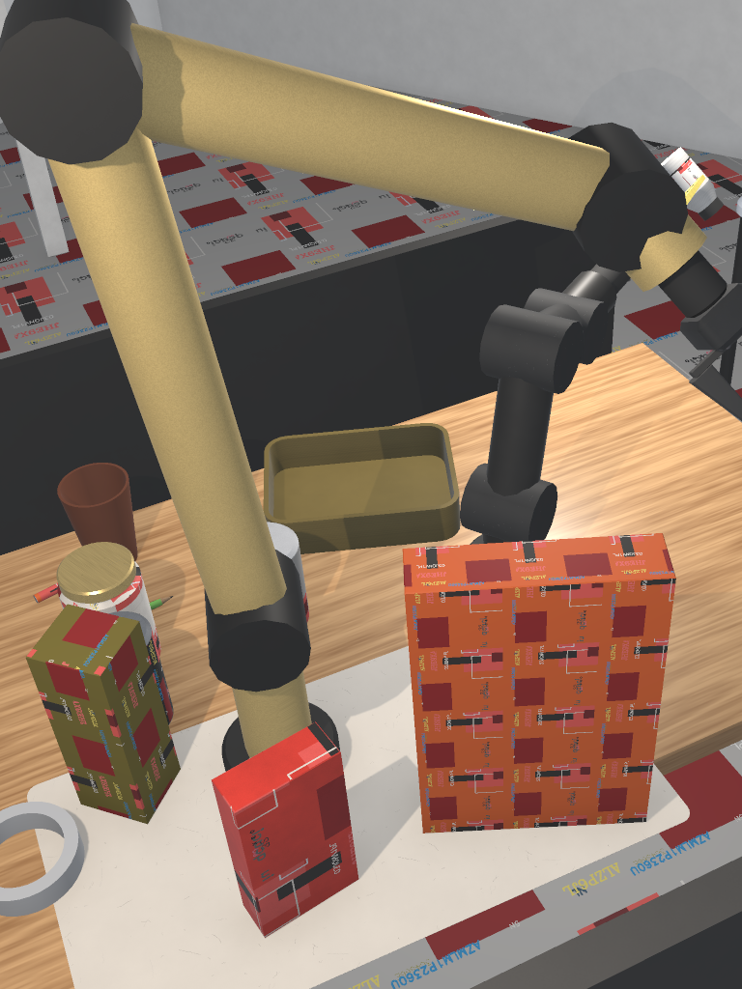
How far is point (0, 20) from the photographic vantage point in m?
2.98

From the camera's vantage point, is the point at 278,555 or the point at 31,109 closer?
the point at 31,109

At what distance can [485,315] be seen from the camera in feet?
5.27

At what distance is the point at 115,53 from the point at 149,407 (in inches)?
9.83

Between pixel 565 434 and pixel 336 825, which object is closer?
pixel 336 825

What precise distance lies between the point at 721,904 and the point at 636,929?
3.6 cm

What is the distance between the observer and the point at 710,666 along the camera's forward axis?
1.18m

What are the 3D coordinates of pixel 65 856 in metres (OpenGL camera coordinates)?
(-0.266, -0.315, -1.039)

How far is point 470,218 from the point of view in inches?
133.31

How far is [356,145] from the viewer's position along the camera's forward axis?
771mm

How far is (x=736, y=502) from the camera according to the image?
1368 mm

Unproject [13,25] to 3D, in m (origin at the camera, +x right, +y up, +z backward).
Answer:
(-0.198, 0.259, -0.658)

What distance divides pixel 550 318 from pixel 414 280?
41.7 cm

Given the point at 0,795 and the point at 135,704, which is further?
the point at 0,795

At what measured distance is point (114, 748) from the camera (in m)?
1.02

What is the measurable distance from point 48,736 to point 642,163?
76.7 cm

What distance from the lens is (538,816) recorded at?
3.421ft
